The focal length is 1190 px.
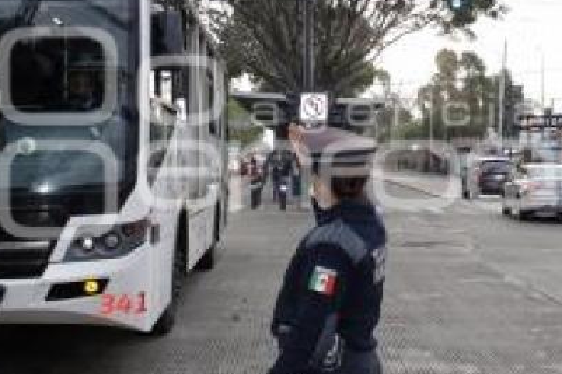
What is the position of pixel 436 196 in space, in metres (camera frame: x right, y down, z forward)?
(6.26, 0.39, 47.83)

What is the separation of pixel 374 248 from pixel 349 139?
393 mm

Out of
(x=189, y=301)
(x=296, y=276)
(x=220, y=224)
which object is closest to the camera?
(x=296, y=276)

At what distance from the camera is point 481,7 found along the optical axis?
41280 millimetres

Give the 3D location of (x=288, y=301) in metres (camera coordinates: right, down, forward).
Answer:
(0.02, 0.39, 4.05)

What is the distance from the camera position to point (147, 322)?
8.18 m

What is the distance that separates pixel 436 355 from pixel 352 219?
5903 mm

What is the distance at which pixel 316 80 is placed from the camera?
141ft

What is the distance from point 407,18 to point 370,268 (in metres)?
38.3

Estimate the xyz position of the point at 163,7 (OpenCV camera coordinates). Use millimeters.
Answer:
(-878, -1338, 8801)

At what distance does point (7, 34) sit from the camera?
8022 mm

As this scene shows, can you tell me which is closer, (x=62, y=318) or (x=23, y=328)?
(x=62, y=318)

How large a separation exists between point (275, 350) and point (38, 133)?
10.0 feet

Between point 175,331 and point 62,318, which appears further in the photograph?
point 175,331

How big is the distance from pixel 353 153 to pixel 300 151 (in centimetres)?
33

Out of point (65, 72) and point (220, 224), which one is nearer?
point (65, 72)

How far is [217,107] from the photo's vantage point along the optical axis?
633 inches

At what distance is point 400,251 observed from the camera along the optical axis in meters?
19.7

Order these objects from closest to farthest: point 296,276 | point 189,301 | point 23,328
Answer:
point 296,276
point 23,328
point 189,301

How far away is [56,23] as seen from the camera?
319 inches

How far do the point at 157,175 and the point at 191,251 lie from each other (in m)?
2.83

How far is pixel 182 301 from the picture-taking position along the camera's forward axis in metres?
12.8

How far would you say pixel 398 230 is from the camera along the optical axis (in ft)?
82.1
